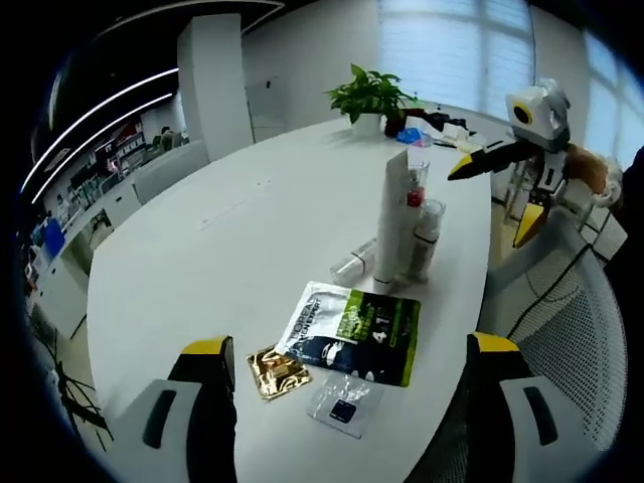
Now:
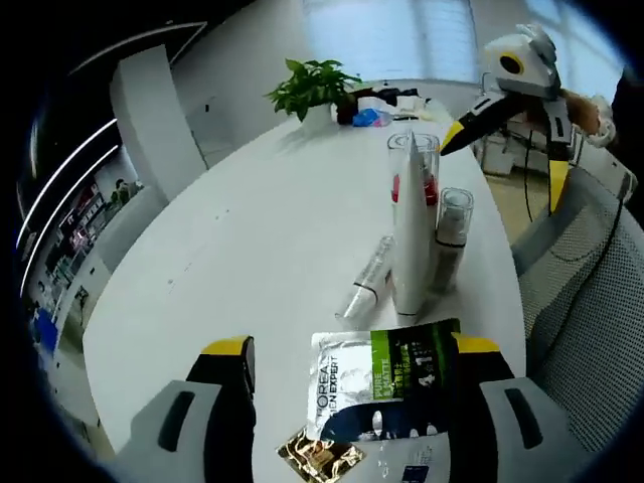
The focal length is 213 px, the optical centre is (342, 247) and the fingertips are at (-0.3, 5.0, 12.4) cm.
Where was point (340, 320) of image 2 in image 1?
[333, 274]
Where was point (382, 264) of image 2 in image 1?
[377, 246]
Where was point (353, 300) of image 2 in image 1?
[347, 264]
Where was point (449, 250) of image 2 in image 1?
[423, 243]
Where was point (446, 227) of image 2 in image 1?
[423, 226]
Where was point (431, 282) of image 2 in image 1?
[407, 269]
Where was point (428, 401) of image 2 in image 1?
[375, 352]
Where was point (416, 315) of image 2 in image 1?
[386, 286]
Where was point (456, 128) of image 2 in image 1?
[465, 160]
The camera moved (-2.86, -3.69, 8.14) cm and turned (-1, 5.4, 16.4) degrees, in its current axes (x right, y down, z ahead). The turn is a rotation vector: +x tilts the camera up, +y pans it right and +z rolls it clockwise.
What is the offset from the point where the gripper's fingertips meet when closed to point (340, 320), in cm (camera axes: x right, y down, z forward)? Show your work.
Same point in image 1: (333, 274)
Lens distortion: small
Corrected for the turn = (333, 274) rotated by (1, -5.4, -16.4) degrees = (321, 275)
Disparity in y = 275 − 320 = -45 px
Pixels from centre = 275 − 247 = 28 px
Depth = (focal length × move down − pixels from centre × move ahead) ÷ disparity = (213 × (-3.69) − 28 × 8.14) ÷ (-45) = (-785.97 − 227.92) ÷ (-45) = -1013.89 ÷ (-45) = 22.5 cm
Right of the camera ≈ -0.2 cm
Down from the camera ≈ 8.0 cm
Offset = (right, down, depth) − fingertips = (-0.2, 8.0, 22.5) − (-0.3, 5.0, 12.4) = (0.1, 3.0, 10.1) cm
Would the fingertips close on that exact spot? no
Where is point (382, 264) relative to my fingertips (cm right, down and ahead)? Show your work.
Same point in image 1: (377, 246)
Lens distortion: small
Corrected for the turn = (377, 246) rotated by (1, -5.4, -16.4) degrees = (355, 235)
Disparity in y = 235 − 264 = -29 px
Pixels from centre = 235 − 247 = -12 px
Depth = (focal length × move down − pixels from centre × move ahead) ÷ disparity = (213 × (-3.69) − (-12) × 8.14) ÷ (-29) = (-785.97 − (-97.68)) ÷ (-29) = -688.29 ÷ (-29) = 23.7 cm
Right of the camera = (x − centre x) × depth ÷ focal length = (382 − 342) × 23.7 ÷ 213 = 4.5 cm
Down from the camera = (y − centre y) × depth ÷ focal length = (264 − 247) × 23.7 ÷ 213 = 1.9 cm
Offset = (right, down, depth) − fingertips = (4.5, 1.9, 23.7) − (-0.3, 5.0, 12.4) = (4.8, -3.1, 11.3) cm
Would the fingertips close on that exact spot? no
